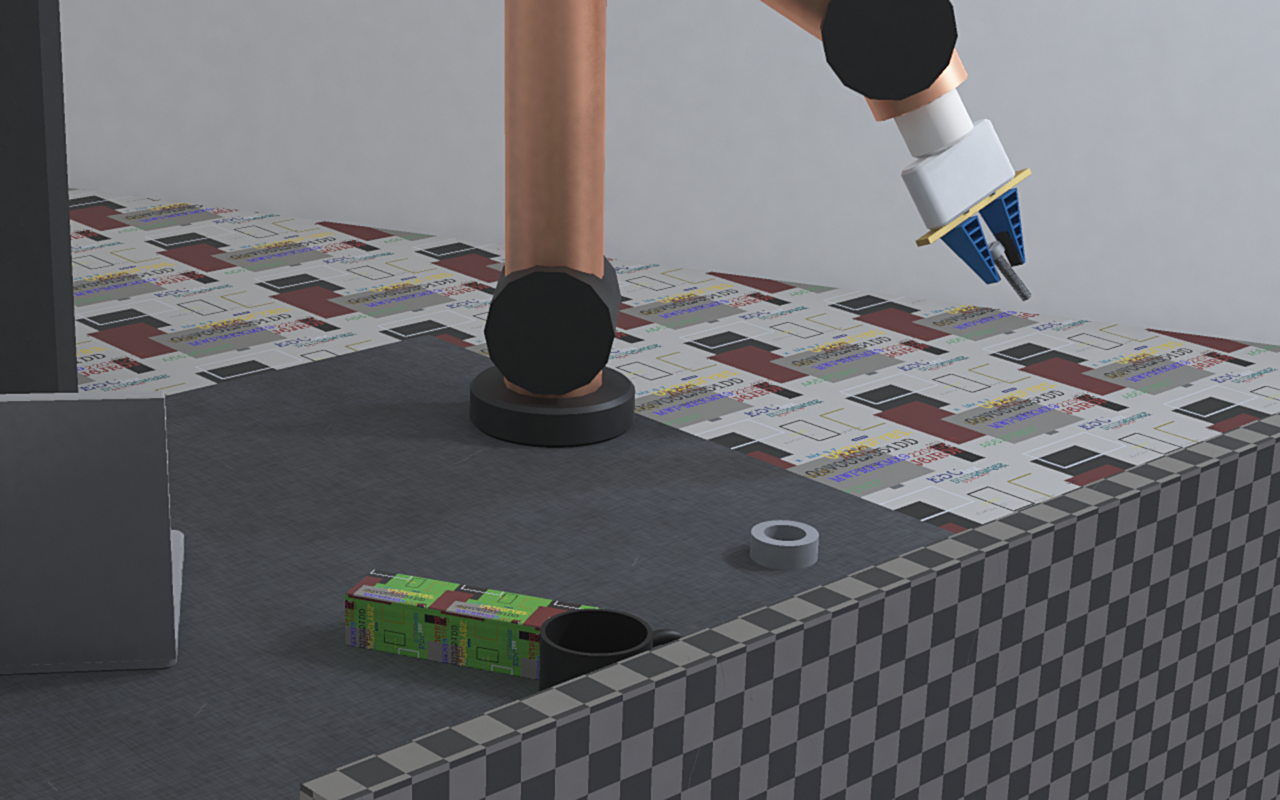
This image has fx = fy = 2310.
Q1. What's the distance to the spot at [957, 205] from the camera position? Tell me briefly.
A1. 1.90 metres, roughly.

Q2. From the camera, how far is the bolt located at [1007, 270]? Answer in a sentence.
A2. I'd estimate 1.93 metres.

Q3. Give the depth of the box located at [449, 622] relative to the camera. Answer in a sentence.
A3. It's 1.52 metres away.

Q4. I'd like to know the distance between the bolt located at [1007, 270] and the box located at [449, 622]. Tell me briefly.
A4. Looks like 0.65 metres.

